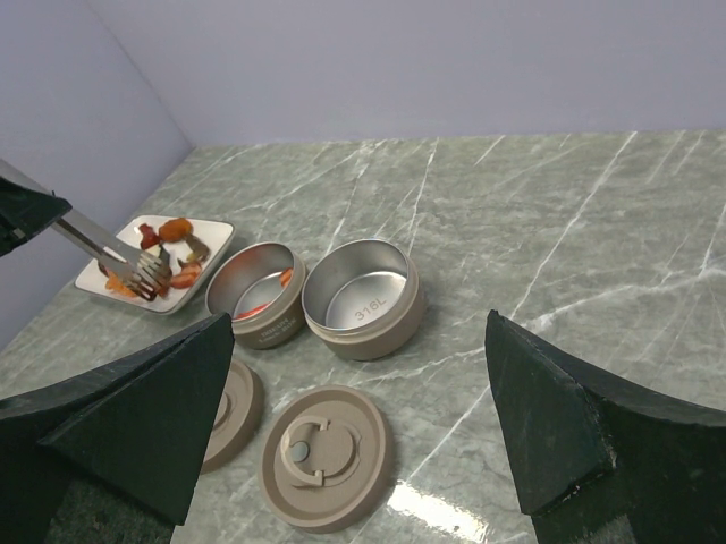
distance camera to the spot at pixel (114, 133) ... 79.9 centimetres
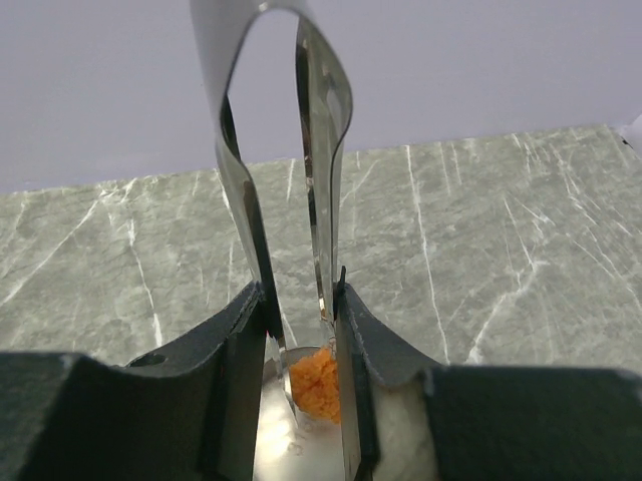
distance camera to the spot at pixel (55, 86) ... 33.4 centimetres
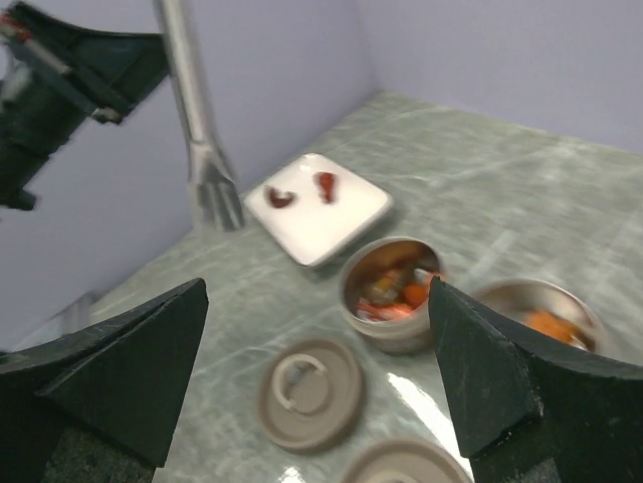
distance camera to the spot at pixel (517, 468) ... 7.9 centimetres
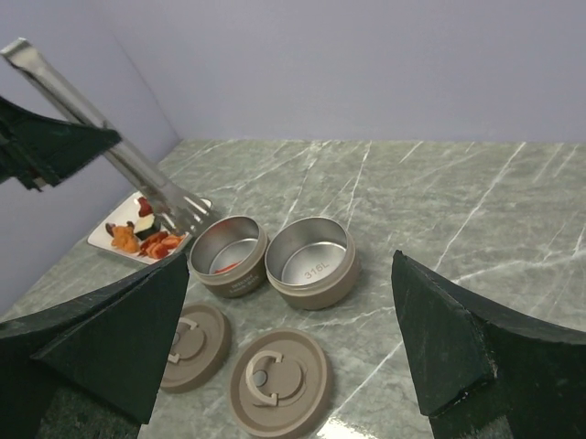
distance camera to the spot at pixel (482, 256) ... 41.9 centimetres
